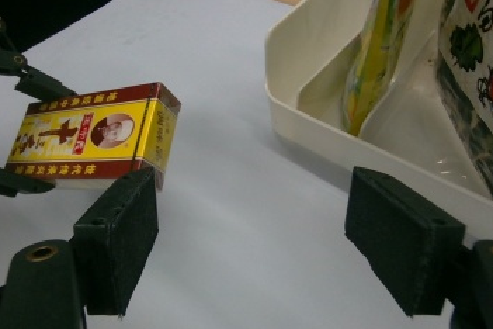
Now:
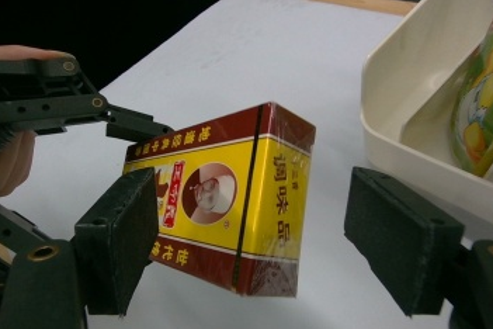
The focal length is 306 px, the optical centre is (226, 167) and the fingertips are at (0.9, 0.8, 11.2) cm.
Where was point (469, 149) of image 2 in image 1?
[349, 114]
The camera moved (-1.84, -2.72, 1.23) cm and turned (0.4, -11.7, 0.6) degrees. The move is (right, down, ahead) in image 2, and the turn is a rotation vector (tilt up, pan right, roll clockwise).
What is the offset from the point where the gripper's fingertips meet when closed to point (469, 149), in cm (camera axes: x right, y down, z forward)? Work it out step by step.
In image 1: (349, 114)
Lens distortion: small
With the camera's turn undone = (349, 114) rotated by (-0.4, 11.7, -0.6) degrees = (428, 109)
Shift in x = 428 − 469 = -41 px
Pixels from centre = 428 − 226 = 202 px
Depth = (focal length × move right − pixels from centre × move ahead) / shift = (306 × (-1.84) − 202 × 1.23) / (-41) = (-563.04 − 248.46) / (-41) = -811.5 / (-41) = 19.8 cm
Right of the camera ≈ 16.0 cm
Down from the camera ≈ -1.2 cm
Offset = (right, down, depth) − fingertips = (16.0, -1.2, 19.8) − (0.9, 0.8, 11.2) = (15.1, -2.0, 8.6) cm
Would the fingertips close on that exact spot? no
